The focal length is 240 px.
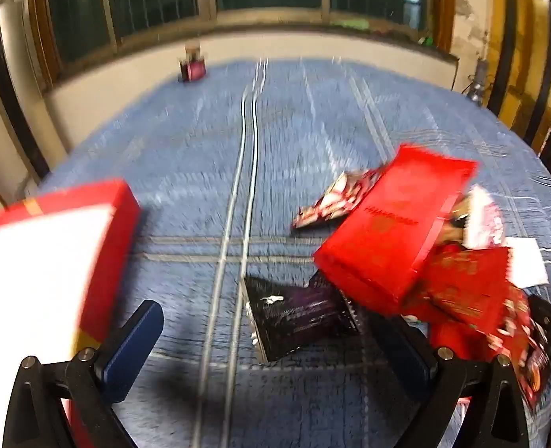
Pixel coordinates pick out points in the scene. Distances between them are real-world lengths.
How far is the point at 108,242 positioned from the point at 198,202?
0.076 m

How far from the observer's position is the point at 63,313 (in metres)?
0.107

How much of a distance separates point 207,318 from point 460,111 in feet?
1.203

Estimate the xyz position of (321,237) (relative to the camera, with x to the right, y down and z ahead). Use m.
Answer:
(0.030, 0.009, 0.158)

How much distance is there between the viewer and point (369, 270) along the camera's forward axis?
105mm

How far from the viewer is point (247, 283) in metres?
0.129

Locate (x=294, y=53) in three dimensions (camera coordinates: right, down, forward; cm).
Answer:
(10.3, -85.7, 101.3)

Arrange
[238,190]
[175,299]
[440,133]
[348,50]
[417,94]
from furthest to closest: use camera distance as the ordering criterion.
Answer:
[348,50]
[417,94]
[440,133]
[238,190]
[175,299]

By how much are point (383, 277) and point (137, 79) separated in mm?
1604

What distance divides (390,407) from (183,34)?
58.01 inches

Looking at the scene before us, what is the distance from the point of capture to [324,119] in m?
0.222

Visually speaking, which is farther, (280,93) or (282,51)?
(282,51)

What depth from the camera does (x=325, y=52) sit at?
993 mm

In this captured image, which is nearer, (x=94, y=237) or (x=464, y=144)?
(x=94, y=237)

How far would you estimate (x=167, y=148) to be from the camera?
23.1cm

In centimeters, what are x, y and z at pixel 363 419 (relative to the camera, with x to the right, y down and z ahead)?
(4.5, 9.7, 8.7)

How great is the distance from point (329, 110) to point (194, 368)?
0.825 ft

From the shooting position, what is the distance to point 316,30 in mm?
903

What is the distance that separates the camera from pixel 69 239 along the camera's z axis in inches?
5.64

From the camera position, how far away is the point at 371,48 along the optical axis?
3.057 feet

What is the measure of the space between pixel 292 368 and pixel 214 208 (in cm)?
12.2

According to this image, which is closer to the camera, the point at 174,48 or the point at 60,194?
the point at 60,194

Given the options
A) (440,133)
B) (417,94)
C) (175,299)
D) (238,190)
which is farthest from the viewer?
(417,94)
